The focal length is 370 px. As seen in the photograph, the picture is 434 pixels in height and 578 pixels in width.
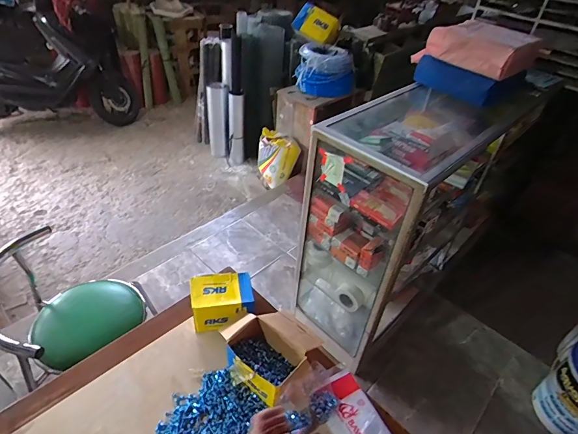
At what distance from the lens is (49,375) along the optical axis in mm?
1126

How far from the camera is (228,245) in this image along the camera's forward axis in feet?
7.172

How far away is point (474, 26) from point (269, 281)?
58.74 inches

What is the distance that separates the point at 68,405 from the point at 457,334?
1.745 m

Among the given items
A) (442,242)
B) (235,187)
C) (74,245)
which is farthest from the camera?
(235,187)

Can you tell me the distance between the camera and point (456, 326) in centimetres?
190.0

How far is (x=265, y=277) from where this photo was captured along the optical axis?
6.699 feet

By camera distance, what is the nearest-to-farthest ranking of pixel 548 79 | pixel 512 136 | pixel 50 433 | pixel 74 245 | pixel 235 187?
1. pixel 50 433
2. pixel 548 79
3. pixel 512 136
4. pixel 74 245
5. pixel 235 187

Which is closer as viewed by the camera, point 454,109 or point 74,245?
point 454,109

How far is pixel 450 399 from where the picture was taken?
1.693 metres

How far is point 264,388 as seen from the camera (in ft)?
2.455

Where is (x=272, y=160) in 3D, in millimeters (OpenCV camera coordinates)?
(-128, -433, 2817)

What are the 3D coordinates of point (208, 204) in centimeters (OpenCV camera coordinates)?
(-59.3, -9.4, 270.1)

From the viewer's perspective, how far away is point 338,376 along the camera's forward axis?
0.835 m

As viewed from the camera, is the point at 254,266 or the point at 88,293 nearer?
the point at 88,293

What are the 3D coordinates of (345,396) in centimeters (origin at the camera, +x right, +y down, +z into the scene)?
(12.3, 39.3, 80.2)

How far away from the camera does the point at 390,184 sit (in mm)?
1229

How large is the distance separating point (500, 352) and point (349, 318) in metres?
0.927

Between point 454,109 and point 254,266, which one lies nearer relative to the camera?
point 454,109

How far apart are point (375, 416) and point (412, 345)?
1104mm

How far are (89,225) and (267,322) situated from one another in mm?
2165

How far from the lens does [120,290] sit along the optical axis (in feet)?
4.297

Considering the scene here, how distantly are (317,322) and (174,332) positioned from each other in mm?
858
